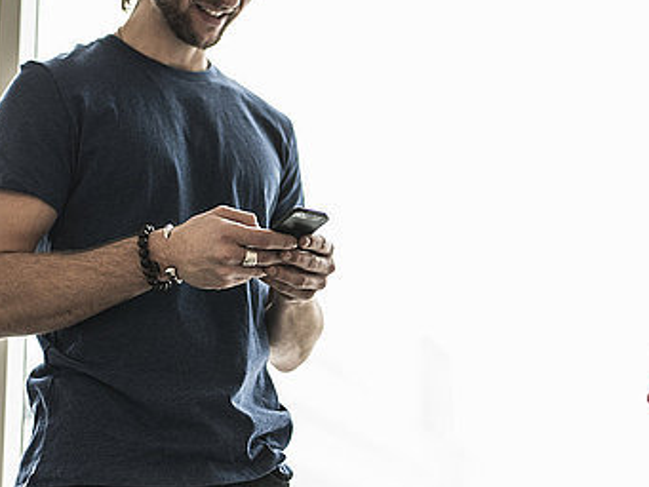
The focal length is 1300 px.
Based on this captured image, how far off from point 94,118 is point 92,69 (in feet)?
0.32

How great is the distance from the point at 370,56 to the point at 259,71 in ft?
0.71

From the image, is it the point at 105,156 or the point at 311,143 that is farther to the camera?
the point at 311,143

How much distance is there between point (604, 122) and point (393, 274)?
1.65 feet

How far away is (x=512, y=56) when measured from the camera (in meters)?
2.51

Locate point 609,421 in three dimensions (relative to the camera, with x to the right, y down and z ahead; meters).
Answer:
(0.51, 0.32, 2.31)

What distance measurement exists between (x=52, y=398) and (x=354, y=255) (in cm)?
85

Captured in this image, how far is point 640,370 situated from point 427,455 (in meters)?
0.41

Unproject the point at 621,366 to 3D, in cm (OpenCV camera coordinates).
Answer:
(53, 22, 233)

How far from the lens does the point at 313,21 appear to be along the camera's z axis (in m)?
2.54

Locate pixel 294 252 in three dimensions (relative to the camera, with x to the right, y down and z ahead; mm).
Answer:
(-39, 11, 1687)

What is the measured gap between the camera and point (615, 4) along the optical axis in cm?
252

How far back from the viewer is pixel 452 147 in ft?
8.11

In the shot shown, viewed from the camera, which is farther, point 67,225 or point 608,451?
point 608,451

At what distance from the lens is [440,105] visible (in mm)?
2497

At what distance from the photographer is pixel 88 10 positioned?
8.27 feet

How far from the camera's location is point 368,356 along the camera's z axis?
2392 mm

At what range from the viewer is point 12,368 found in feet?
7.64

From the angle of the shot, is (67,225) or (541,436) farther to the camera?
(541,436)

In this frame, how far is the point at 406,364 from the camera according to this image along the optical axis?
238 cm

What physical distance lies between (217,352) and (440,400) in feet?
2.35
